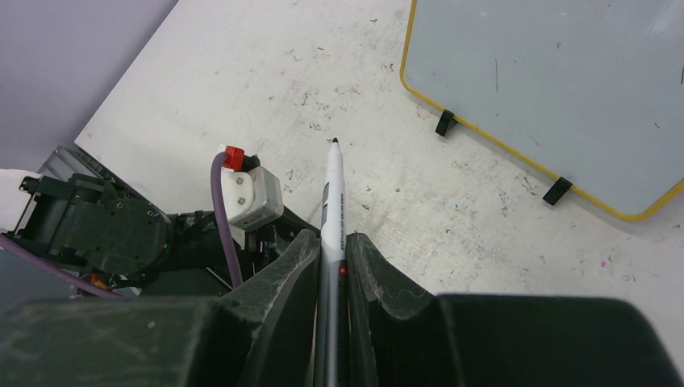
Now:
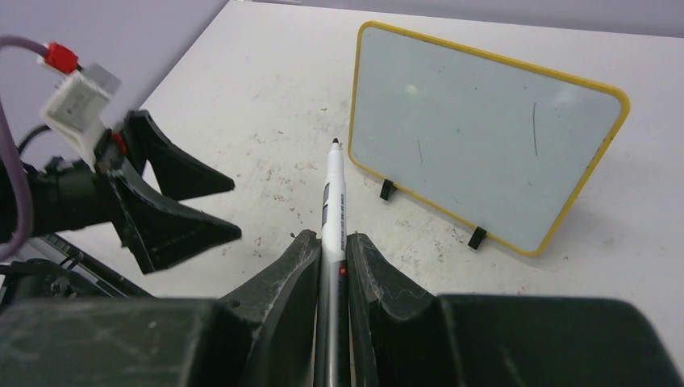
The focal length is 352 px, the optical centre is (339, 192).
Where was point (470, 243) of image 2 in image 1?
[546, 197]
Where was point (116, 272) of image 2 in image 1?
[144, 197]
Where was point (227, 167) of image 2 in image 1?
[258, 88]
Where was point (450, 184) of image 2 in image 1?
[532, 120]
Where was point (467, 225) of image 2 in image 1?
[545, 173]
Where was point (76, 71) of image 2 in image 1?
moved
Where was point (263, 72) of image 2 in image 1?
out of view
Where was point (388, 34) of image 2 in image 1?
out of view
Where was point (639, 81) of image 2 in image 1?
out of view
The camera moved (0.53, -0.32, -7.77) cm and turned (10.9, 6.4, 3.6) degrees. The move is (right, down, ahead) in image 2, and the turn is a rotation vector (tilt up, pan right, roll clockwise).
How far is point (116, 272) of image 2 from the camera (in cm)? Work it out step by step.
Match in image 1: (144, 197)
Lens distortion: small
Without the rotation = (144, 197) rotated by (-10.9, -6.4, -3.6) degrees = (86, 283)
Parallax in x = 86 - 116 = -30 px
Pixels from centre = 86 - 339 = -253 px
Depth = (focal length × move right - pixels from centre × move ahead) / parallax = (352 × 0.53 - (-253) × (-7.77)) / (-30) = (186.56 - 1965.81) / (-30) = -1779.25 / (-30) = 59.3 cm
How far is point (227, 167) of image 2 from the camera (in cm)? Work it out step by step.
Match in image 1: (258, 88)
Lens distortion: small
Without the rotation = (258, 88) rotated by (-10.9, -6.4, -3.6) degrees = (215, 162)
Parallax in x = 215 - 227 = -12 px
Pixels from centre = 215 - 339 = -124 px
Depth = (focal length × move right - pixels from centre × move ahead) / parallax = (352 × 0.53 - (-124) × (-7.77)) / (-12) = (186.56 - 963.48) / (-12) = -776.92 / (-12) = 64.7 cm
